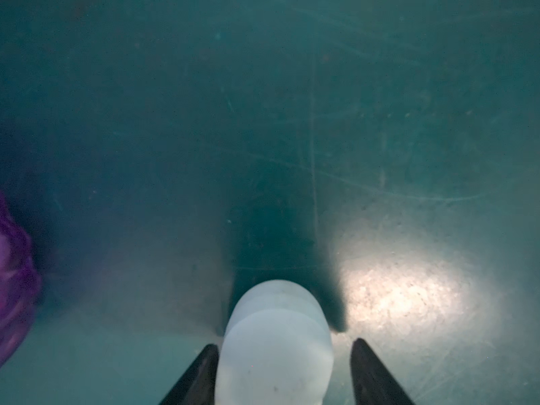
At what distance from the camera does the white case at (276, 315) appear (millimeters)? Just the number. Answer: 73
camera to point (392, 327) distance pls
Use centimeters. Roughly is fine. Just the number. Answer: 10
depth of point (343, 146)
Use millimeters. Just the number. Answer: 85
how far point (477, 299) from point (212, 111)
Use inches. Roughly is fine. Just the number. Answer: 5
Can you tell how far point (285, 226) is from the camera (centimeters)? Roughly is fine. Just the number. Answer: 9
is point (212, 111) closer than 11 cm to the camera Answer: yes
